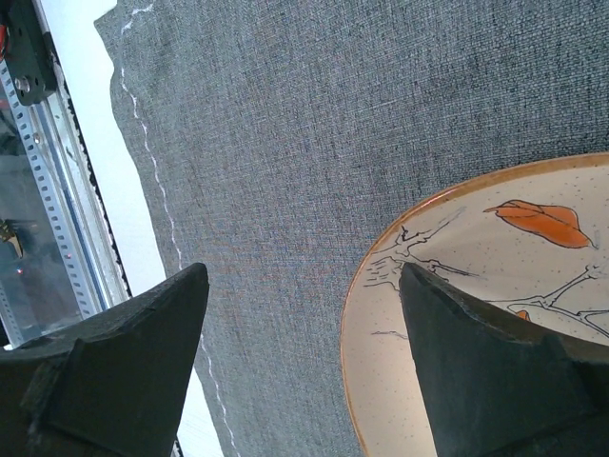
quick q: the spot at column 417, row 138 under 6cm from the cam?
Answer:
nope
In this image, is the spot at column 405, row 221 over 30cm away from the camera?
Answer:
nope
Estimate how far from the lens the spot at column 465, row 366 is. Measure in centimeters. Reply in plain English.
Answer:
9.0cm, roughly.
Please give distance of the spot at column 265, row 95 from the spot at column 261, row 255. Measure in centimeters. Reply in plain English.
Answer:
Around 9.1cm.
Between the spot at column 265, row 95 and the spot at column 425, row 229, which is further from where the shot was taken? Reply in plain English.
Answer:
The spot at column 265, row 95, I'd say.
